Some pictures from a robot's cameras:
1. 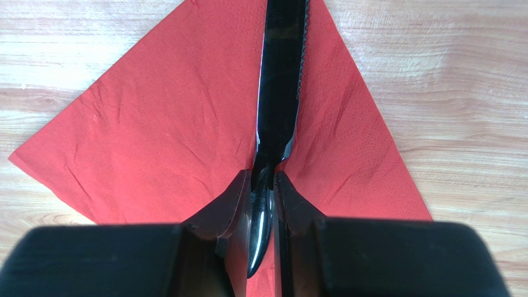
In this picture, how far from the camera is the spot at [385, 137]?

5.5 in

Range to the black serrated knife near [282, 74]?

4.8 in

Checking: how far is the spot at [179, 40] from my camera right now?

4.9 in

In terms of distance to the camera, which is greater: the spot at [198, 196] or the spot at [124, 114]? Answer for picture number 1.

the spot at [198, 196]

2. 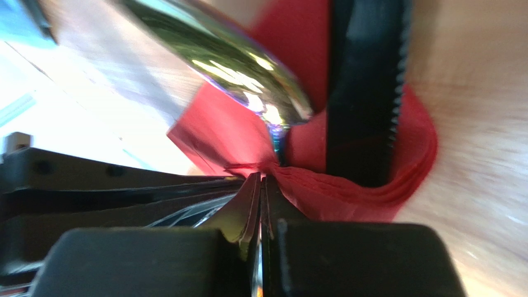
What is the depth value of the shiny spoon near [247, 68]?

3.3 in

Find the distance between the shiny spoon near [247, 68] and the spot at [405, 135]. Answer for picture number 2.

2.0 in

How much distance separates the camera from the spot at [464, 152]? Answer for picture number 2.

2.5 in

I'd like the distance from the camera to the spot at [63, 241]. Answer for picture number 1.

1.3 in

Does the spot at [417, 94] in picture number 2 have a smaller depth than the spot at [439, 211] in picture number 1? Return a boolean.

true

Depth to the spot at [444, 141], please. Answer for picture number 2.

2.5 in

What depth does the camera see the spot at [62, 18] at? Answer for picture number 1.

4.9 in

